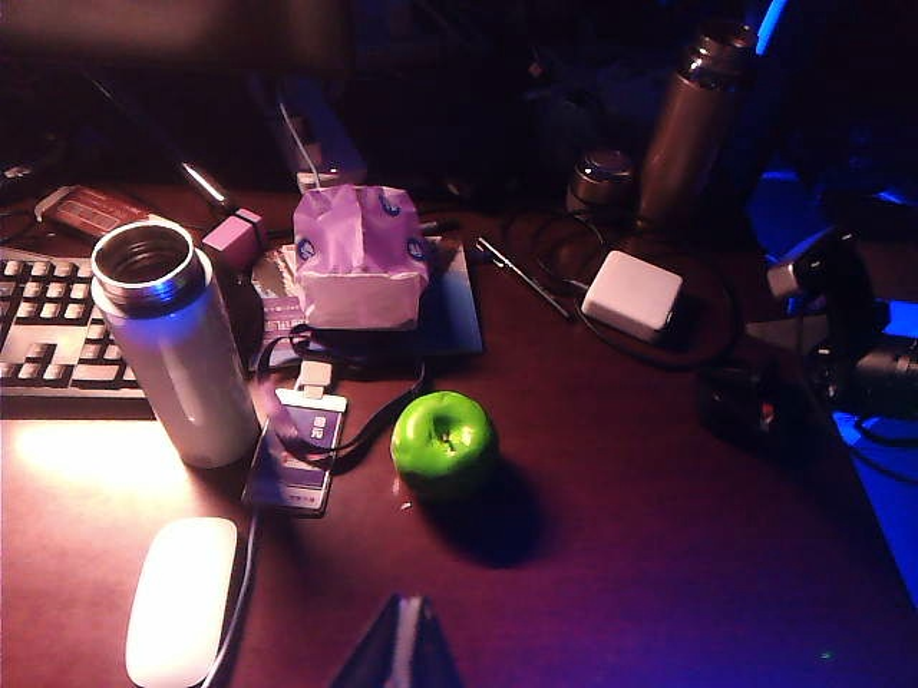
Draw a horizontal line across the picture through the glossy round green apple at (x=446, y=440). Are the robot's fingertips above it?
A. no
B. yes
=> A
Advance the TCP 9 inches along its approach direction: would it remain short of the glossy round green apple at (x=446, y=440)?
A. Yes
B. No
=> A
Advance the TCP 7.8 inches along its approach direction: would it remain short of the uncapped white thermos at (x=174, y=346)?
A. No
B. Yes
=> B
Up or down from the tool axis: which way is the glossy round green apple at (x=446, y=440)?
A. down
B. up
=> A
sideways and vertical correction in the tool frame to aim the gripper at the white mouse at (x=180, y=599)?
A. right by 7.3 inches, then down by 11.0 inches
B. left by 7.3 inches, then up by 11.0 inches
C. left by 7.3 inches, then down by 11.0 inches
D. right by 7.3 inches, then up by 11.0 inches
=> C
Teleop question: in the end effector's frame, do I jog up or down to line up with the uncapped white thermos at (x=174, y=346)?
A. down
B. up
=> A
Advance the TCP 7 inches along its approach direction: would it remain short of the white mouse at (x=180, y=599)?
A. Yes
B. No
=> A
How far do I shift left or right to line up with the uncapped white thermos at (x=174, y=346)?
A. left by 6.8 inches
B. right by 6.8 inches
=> A
